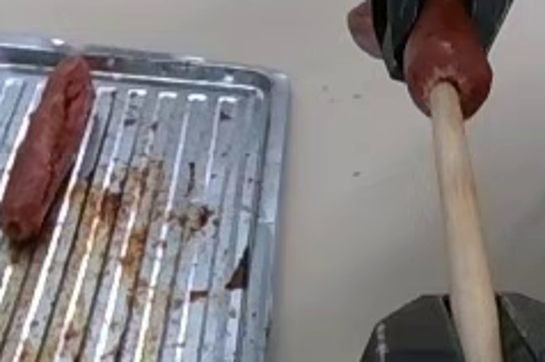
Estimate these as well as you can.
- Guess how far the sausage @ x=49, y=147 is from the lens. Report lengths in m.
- ~0.329 m
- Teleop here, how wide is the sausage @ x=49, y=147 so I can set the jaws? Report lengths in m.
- ~0.019 m
